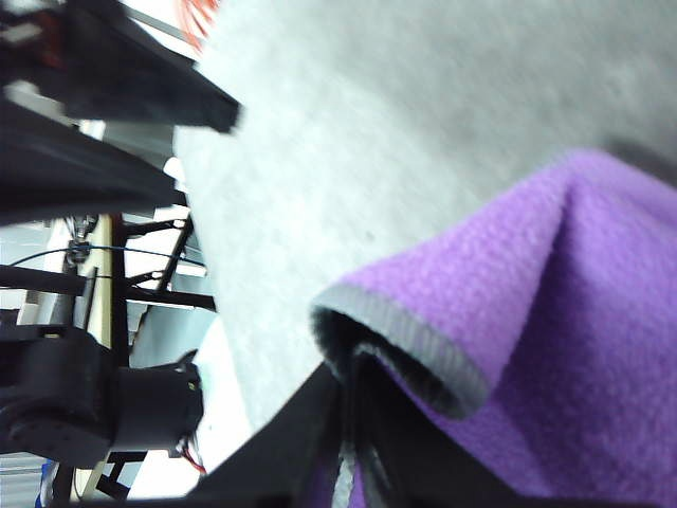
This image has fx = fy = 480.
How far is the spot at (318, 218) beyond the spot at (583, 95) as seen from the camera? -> around 4.9 in
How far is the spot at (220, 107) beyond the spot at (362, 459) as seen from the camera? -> around 3.8 in
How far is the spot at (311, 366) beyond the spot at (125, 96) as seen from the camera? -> around 2.5 in
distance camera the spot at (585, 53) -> around 6.1 in
